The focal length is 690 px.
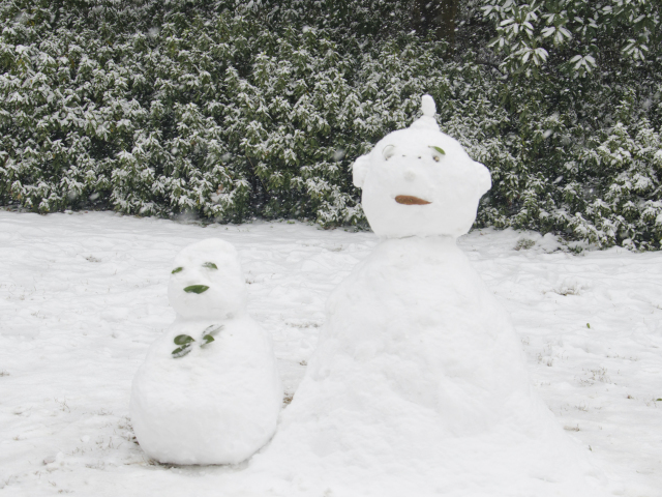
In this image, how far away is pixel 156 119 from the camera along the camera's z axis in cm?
1012

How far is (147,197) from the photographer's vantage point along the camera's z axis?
1029cm

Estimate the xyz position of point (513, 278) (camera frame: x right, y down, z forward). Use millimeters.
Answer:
(2123, 345, 7927)

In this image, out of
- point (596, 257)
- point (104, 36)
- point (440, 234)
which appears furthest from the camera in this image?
point (104, 36)

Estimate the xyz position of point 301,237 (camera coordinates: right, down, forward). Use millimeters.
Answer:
(-412, -147, 9757)

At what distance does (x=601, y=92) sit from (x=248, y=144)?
521 centimetres

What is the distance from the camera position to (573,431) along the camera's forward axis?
4184 millimetres

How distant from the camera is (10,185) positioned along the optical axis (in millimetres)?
9940

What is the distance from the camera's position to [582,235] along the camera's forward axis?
30.5 ft

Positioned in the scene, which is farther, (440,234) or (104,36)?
(104,36)

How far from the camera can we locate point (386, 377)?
3.45 m

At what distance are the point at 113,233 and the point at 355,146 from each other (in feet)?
11.6

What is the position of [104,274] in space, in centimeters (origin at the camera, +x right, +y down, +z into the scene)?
(-244, 29, 751)

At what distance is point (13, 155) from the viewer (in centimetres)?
1003

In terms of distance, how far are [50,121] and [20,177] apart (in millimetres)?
928

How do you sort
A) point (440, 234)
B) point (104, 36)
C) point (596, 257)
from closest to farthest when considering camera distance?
point (440, 234), point (596, 257), point (104, 36)

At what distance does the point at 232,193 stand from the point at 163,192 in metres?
1.01

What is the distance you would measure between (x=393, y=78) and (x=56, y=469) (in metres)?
7.94

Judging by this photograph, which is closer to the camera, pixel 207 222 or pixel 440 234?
pixel 440 234

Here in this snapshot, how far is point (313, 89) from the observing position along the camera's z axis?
33.0ft

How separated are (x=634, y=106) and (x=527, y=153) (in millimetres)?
1638

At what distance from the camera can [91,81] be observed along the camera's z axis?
33.5 feet

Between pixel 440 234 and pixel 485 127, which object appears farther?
pixel 485 127
